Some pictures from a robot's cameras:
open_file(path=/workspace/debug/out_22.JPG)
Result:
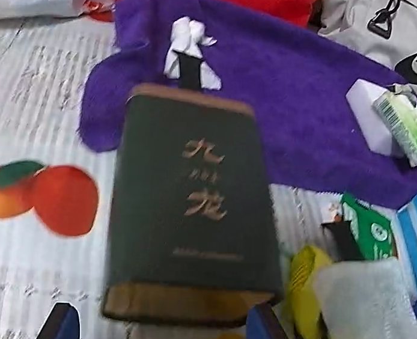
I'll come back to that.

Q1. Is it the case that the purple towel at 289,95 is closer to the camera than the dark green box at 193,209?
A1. No.

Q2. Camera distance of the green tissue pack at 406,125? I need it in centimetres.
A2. 31.3 cm.

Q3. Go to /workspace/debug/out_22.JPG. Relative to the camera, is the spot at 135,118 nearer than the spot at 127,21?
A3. Yes.

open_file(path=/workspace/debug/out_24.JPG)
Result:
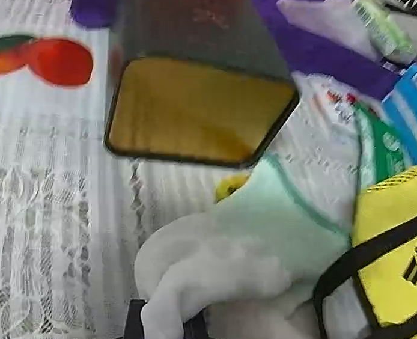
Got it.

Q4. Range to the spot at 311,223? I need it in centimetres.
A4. 18.1 cm.

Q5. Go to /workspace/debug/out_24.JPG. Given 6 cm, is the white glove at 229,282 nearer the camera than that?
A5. No.

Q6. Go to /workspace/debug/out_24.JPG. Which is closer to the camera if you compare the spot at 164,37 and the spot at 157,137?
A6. The spot at 164,37.

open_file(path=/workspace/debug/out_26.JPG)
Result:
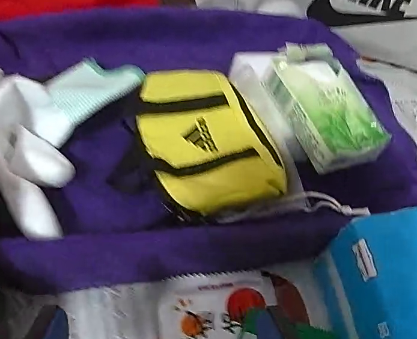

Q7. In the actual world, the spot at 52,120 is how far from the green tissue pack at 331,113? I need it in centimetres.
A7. 16.7 cm.

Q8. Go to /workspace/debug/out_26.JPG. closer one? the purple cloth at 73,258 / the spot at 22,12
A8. The purple cloth at 73,258.

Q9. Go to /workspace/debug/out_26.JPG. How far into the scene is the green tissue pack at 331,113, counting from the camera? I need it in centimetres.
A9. 20.6 cm.

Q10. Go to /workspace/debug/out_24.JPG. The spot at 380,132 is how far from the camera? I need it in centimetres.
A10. 28.2 cm.

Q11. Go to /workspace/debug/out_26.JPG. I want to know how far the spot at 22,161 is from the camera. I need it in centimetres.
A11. 19.2 cm.

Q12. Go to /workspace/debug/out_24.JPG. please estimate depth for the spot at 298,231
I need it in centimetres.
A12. 17.1 cm.

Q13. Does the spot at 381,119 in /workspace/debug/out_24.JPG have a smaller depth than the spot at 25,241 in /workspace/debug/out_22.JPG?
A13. No.

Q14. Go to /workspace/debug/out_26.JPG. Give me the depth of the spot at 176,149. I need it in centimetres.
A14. 21.2 cm.

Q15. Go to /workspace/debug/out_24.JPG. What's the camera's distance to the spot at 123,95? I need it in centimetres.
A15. 14.7 cm.

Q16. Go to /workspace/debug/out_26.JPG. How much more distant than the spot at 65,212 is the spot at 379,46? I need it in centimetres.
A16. 14.1 cm.

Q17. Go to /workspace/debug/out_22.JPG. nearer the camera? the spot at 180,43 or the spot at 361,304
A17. The spot at 361,304.

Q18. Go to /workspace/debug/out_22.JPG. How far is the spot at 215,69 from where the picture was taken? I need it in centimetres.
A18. 33.9 cm.

